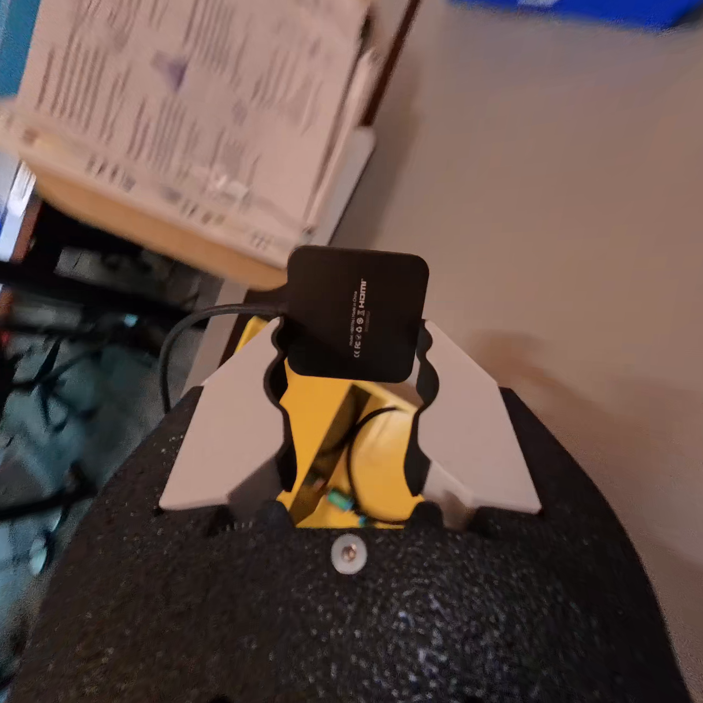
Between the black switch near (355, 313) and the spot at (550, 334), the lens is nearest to the black switch near (355, 313).
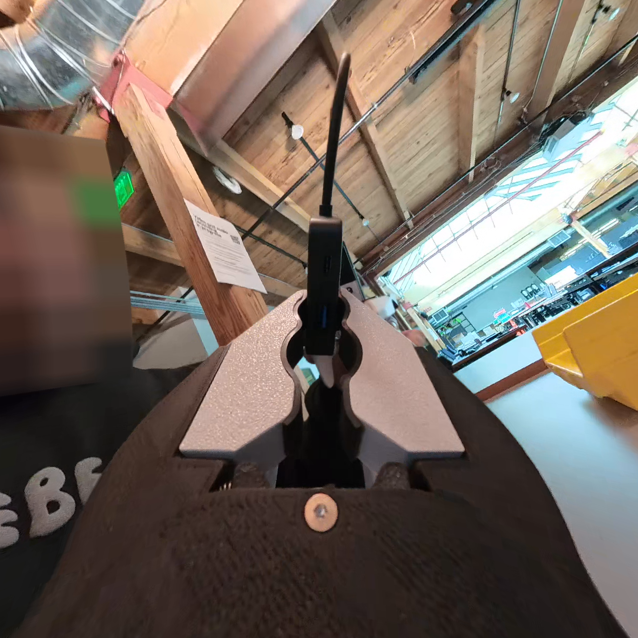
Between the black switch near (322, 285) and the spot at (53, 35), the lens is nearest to the black switch near (322, 285).
